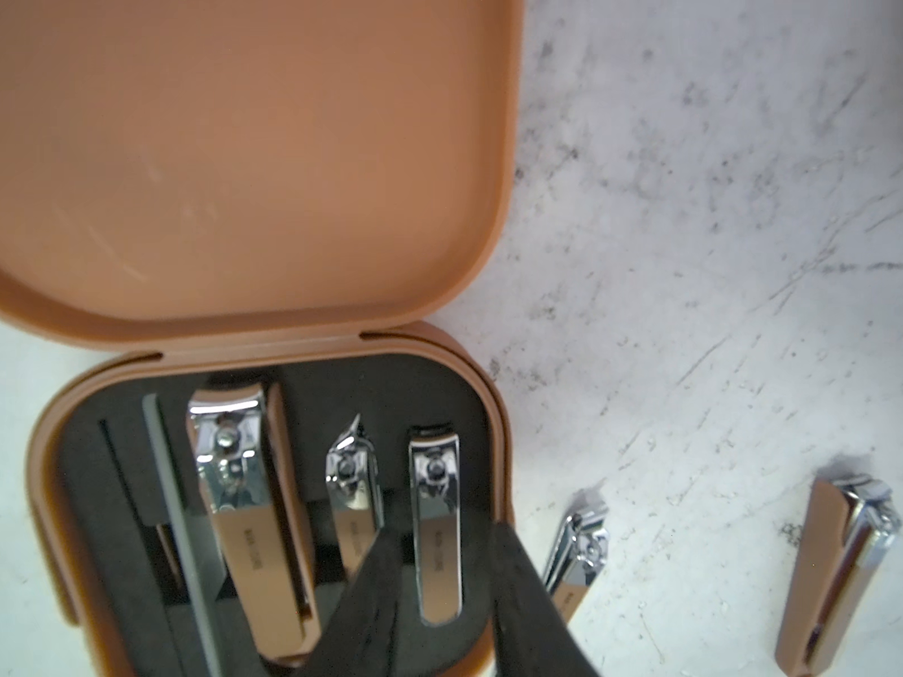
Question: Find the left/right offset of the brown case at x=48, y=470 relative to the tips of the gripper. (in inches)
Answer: Laterally, the brown case at x=48, y=470 lies away from the gripper tips by 3.4 in to the left.

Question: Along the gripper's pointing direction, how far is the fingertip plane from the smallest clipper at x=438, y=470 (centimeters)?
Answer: Along where the gripper points, the separation between its tips and the smallest clipper at x=438, y=470 is 0.9 cm.

